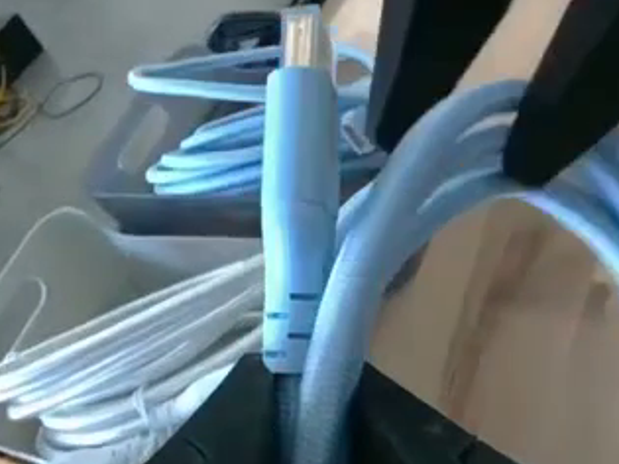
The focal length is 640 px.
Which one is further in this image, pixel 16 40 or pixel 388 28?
pixel 16 40

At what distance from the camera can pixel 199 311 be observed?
24.0cm

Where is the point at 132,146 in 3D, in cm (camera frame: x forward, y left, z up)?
(40.2, 11.3, 5.4)

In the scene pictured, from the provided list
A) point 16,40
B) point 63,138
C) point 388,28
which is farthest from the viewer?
point 16,40

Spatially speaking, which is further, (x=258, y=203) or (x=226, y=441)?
(x=258, y=203)

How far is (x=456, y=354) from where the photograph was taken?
0.307 m

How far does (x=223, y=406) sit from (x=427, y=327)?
0.251 metres

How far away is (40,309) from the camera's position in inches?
14.55

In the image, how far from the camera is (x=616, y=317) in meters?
0.291

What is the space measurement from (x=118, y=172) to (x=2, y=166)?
2960 millimetres

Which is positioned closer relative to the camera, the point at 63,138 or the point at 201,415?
the point at 201,415

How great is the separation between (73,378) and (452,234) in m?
0.214

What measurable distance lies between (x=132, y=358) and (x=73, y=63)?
11.919ft

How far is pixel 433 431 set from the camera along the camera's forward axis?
3.06 inches

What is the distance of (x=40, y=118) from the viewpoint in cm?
320.4

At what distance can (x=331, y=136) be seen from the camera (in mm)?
105

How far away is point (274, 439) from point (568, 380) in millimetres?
229

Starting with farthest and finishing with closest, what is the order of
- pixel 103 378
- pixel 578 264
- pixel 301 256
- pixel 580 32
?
pixel 578 264 > pixel 103 378 > pixel 580 32 > pixel 301 256

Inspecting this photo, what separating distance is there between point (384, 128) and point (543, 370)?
0.180m

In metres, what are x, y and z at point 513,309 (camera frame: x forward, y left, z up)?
(0.312, -0.097, -0.038)

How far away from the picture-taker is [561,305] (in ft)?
1.000

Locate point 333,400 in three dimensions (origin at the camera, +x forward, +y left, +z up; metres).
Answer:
(0.090, -0.003, -0.024)

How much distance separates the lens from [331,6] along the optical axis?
23.11 inches
